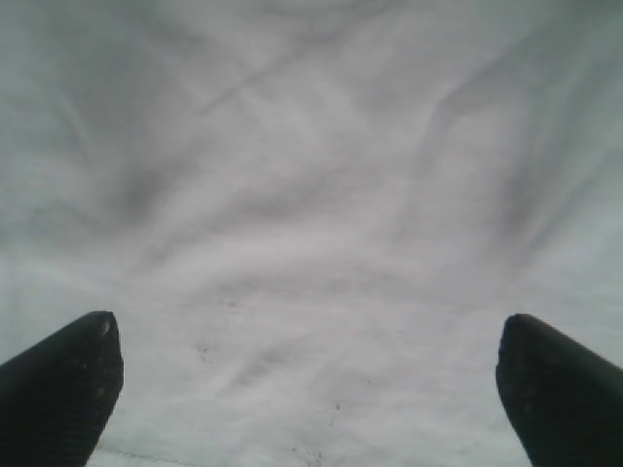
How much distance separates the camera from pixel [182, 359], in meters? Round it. 0.15 m
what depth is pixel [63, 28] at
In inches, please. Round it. 5 in
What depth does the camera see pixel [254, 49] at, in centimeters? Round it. 13 cm
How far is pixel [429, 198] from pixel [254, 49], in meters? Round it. 0.06 m
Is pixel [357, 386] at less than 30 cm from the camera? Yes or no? Yes
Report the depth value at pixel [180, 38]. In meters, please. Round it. 0.13 m
